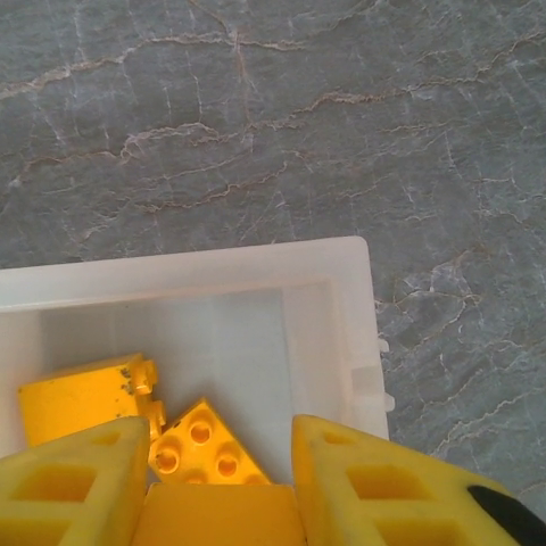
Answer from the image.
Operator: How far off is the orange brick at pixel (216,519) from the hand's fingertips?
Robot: About 1.5 cm from the orange brick at pixel (216,519).
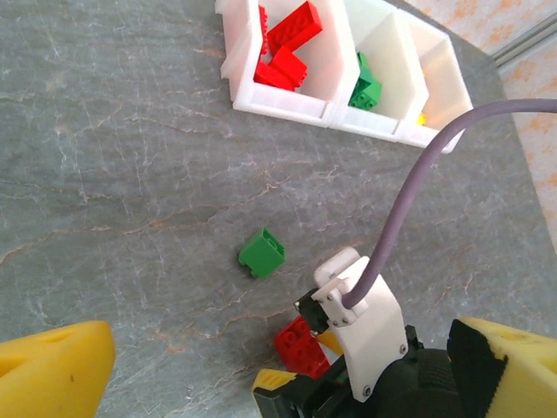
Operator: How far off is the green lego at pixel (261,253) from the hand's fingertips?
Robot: About 21.3 cm from the green lego at pixel (261,253).
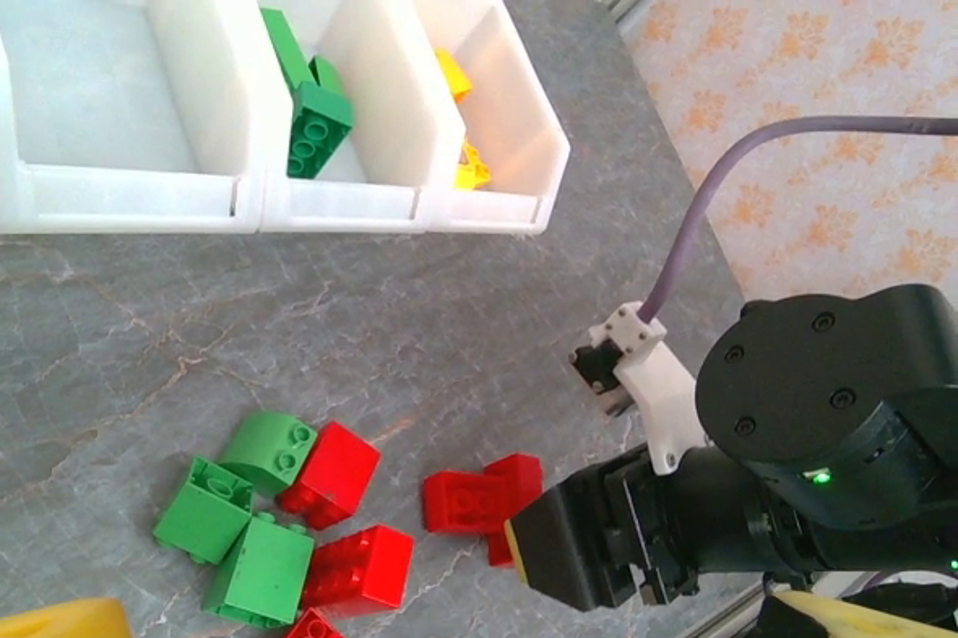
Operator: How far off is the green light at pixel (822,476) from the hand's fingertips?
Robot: About 14.4 cm from the green light at pixel (822,476).
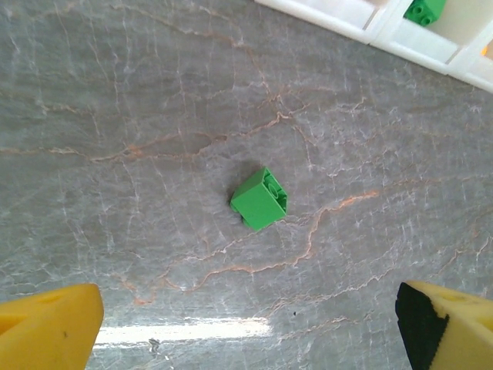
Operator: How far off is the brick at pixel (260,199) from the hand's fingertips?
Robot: About 12.9 cm from the brick at pixel (260,199).
